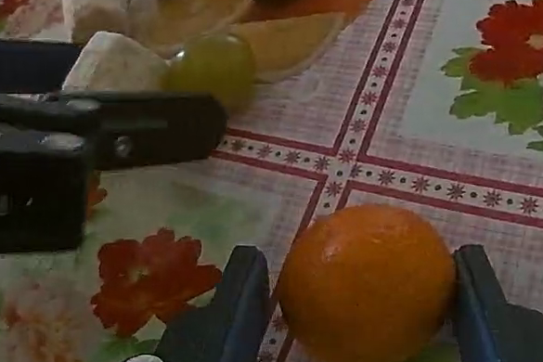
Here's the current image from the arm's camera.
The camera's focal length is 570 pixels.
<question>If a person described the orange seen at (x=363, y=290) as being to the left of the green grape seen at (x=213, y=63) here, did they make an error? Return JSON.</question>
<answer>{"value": "yes"}</answer>
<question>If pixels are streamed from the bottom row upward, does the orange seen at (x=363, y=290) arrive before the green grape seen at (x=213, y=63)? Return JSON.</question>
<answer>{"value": "yes"}</answer>
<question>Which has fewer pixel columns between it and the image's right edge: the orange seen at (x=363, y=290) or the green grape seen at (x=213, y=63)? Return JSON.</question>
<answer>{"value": "the orange"}</answer>
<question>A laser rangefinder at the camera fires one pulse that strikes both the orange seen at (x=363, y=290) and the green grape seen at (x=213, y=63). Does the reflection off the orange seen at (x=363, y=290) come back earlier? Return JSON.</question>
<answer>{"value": "yes"}</answer>
